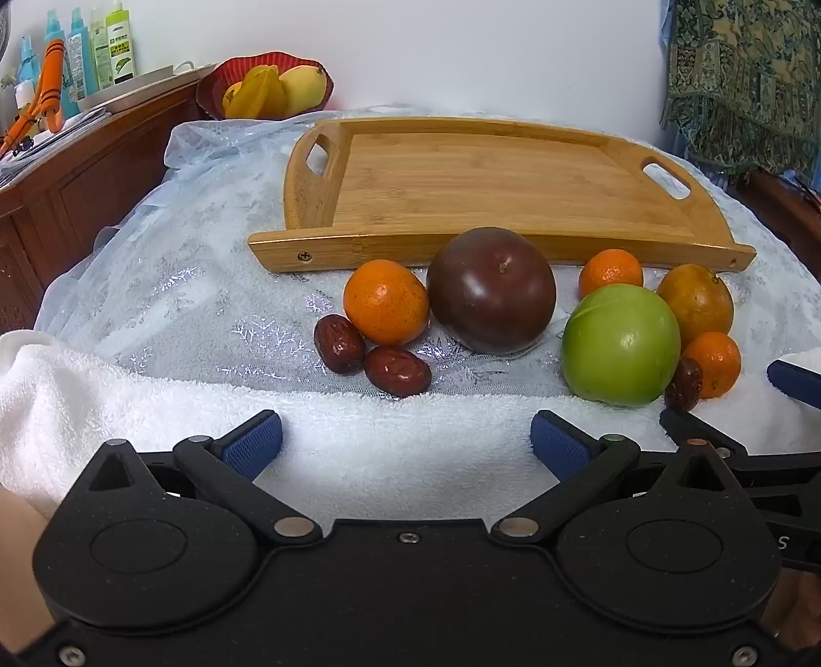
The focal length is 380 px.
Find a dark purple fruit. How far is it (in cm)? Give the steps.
Position in the image: (491, 288)
Edges: (446, 244), (539, 336)
Size in pixels = √((539 − 446)² + (336 − 244)²) = 131 px
True size ≈ 6.1 cm
Distance from the camera = focal length × true size ÷ size in pixels = 380 × 6.1 ÷ 131 = 17.7 cm
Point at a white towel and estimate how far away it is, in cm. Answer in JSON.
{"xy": [437, 454], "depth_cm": 14.0}
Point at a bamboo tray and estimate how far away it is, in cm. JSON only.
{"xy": [400, 186], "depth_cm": 28.7}
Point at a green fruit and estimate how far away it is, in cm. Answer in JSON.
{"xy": [622, 341], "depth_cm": 13.9}
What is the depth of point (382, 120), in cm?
38.2
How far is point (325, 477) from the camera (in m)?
0.134
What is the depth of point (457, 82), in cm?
62.9
